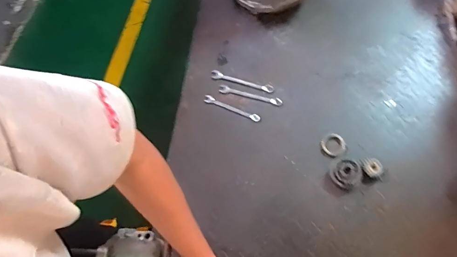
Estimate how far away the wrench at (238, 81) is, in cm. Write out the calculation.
Edge pixels: (210, 73), (274, 89)
True span parallel to the image plane ≈ 18.2 cm
Span in the image = sqrt((274 - 210)^2 + (89 - 73)^2) = 66 px
Focal length ≈ 320 px
Distance from the camera = focal length * true span / span in the image = 320 * 18.2 / 66 = 88.2 cm
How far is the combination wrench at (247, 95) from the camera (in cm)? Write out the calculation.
Edge pixels: (218, 88), (282, 103)
True span parallel to the image plane ≈ 17.9 cm
Span in the image = sqrt((282 - 218)^2 + (103 - 88)^2) = 66 px
Distance from the camera = focal length * true span / span in the image = 320 * 17.9 / 66 = 86.8 cm
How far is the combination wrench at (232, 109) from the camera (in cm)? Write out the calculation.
Edge pixels: (204, 98), (260, 120)
True span parallel to the image plane ≈ 16.4 cm
Span in the image = sqrt((260 - 204)^2 + (120 - 98)^2) = 60 px
Distance from the camera = focal length * true span / span in the image = 320 * 16.4 / 60 = 87.5 cm
